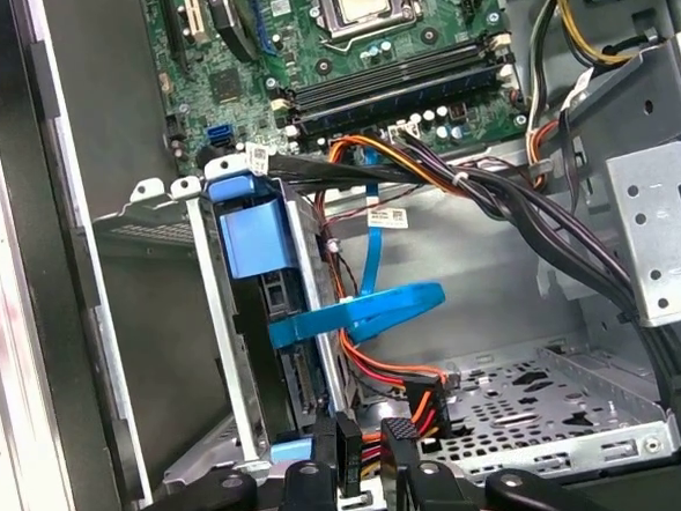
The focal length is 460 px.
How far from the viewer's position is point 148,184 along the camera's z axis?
0.184 m

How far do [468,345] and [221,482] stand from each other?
0.807ft

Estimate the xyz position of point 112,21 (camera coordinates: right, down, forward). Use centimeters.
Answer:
(-14.4, -14.8, 28.6)

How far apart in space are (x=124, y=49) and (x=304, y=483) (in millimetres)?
296

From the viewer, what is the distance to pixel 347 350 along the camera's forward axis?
0.791 feet

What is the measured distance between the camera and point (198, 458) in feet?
0.665

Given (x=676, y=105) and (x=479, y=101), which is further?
(x=479, y=101)

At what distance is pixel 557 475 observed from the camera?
6.11 inches

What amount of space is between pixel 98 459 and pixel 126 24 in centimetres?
27.7

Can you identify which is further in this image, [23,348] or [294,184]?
[23,348]

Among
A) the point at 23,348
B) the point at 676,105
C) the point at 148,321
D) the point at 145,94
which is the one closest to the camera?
the point at 676,105

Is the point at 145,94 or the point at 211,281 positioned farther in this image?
the point at 145,94

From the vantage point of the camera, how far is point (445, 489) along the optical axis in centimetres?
10.7

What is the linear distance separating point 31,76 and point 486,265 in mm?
281

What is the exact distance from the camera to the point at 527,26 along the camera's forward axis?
319 mm

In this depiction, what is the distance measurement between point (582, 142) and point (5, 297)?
429 millimetres

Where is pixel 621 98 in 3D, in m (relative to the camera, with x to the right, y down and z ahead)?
(0.122, -0.068, 0.200)

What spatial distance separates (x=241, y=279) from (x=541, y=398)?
164 millimetres

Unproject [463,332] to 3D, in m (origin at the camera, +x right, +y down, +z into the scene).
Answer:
(0.087, 0.055, 0.327)

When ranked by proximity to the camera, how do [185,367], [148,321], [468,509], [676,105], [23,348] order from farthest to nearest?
1. [23,348]
2. [185,367]
3. [148,321]
4. [676,105]
5. [468,509]

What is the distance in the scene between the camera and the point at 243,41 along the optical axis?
284 millimetres

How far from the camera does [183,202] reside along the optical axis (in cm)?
20.2

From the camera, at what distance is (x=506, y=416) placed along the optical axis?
8.62 inches
